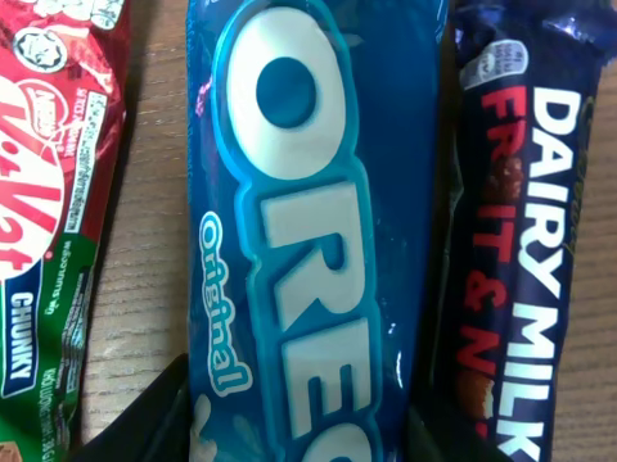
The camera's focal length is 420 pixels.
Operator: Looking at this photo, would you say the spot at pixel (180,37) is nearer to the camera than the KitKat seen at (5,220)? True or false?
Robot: False.
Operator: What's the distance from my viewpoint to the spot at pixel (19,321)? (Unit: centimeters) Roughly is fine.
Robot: Approx. 8 cm.
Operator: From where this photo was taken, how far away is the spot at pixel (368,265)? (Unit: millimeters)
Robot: Approx. 69 mm.
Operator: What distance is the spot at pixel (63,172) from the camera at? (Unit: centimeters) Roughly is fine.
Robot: Approx. 9 cm.
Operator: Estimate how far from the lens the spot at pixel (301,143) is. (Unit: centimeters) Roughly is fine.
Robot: Approx. 7 cm.
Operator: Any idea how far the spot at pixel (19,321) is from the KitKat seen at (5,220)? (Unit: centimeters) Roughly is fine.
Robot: Approx. 2 cm.
